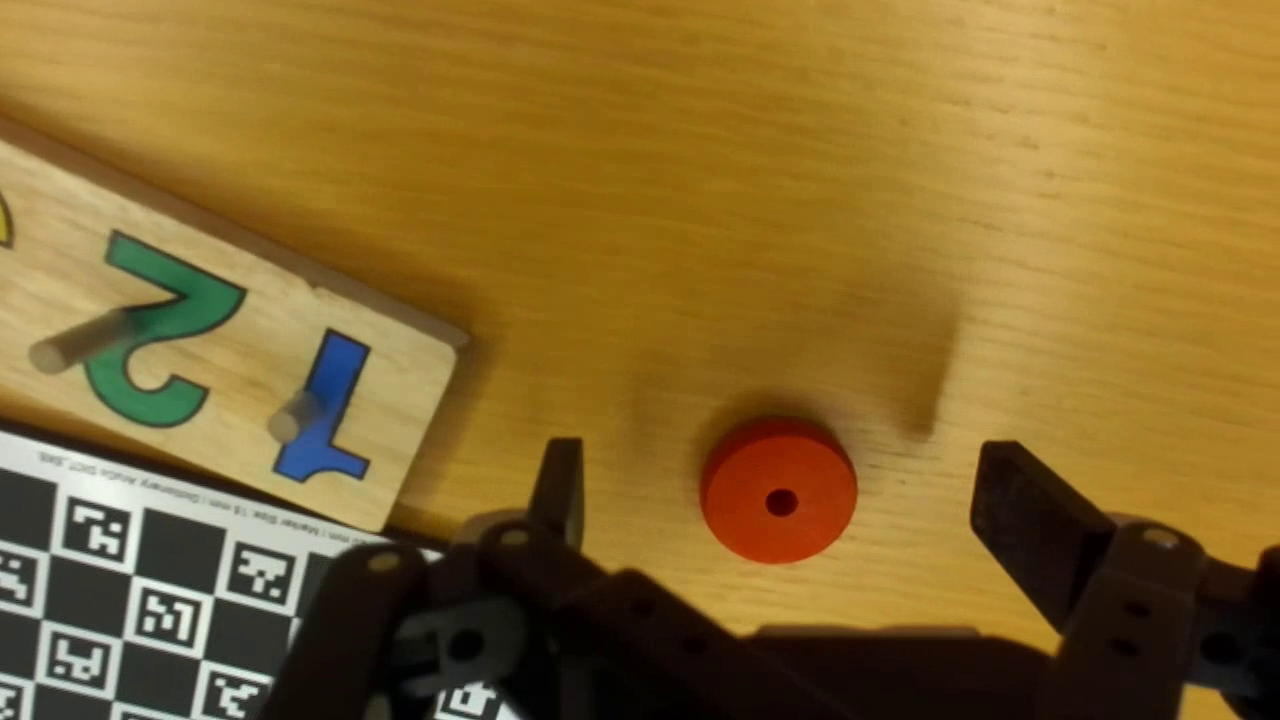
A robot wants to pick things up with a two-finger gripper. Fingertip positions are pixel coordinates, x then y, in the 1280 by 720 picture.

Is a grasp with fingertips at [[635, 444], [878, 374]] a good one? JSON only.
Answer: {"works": false, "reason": "slips"}

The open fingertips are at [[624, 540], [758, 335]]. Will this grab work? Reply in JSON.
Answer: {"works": false, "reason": "slips"}

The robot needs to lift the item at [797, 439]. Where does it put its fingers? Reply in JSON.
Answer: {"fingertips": [[661, 516], [896, 453]]}

